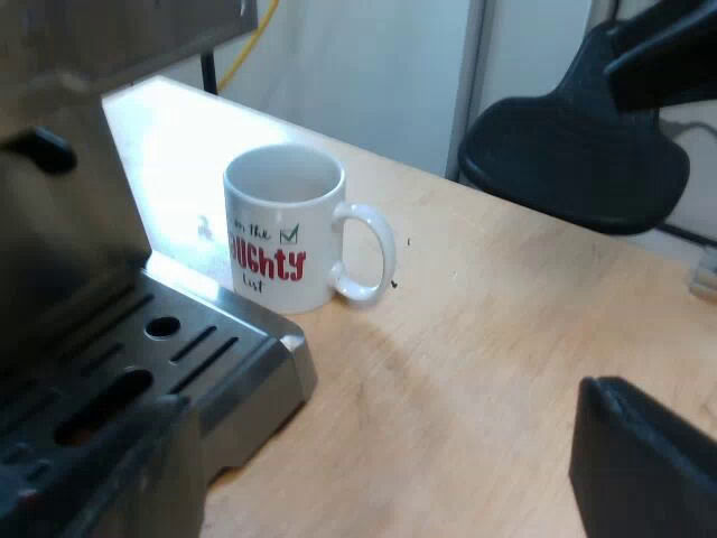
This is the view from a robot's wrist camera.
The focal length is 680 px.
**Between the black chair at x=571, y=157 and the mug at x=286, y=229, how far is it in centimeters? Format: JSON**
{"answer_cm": 74.6}

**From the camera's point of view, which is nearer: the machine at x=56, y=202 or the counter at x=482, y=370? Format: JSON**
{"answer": "machine"}

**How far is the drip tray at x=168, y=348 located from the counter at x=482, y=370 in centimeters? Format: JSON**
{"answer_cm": 20.3}

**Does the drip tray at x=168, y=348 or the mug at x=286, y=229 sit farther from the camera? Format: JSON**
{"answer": "mug"}

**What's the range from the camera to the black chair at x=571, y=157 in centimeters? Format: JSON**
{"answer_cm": 105.6}

